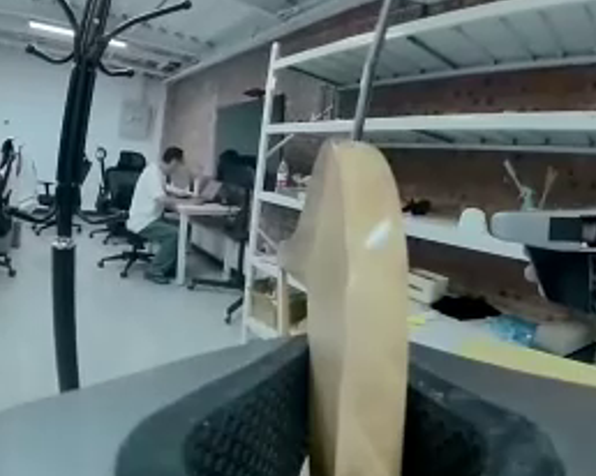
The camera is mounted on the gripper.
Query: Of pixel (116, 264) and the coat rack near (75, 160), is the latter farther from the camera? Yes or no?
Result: no
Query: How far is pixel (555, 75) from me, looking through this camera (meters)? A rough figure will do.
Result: ~1.30m
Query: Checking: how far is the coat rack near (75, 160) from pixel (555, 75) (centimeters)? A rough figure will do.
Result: ~192cm
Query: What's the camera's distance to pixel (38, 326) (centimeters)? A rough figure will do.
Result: ~206cm
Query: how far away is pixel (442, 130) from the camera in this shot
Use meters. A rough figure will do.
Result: ~1.29m
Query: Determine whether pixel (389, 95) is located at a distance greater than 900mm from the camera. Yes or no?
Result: yes
